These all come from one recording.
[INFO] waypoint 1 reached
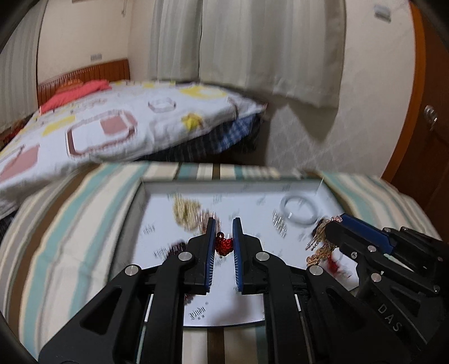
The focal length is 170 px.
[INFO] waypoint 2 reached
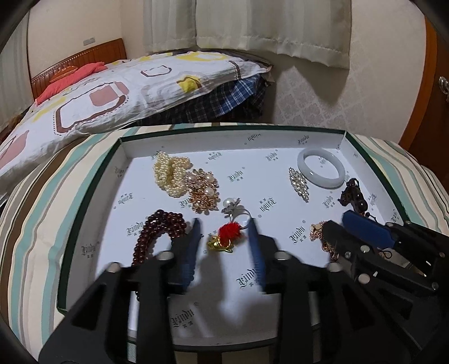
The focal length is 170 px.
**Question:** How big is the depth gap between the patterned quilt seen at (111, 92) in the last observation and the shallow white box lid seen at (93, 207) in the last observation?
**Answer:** 28 centimetres more distance.

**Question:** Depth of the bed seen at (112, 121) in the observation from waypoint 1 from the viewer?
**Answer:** The depth is 49 centimetres.

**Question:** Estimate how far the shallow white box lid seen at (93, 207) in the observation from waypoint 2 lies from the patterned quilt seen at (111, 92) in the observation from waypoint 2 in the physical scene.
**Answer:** About 47 centimetres, straight-line.

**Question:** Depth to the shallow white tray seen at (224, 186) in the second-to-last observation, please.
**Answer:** Somewhere near 28 centimetres.

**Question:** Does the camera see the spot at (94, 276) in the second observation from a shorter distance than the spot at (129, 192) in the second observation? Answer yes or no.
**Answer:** Yes

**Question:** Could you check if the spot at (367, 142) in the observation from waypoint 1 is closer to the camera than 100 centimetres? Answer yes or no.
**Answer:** Yes

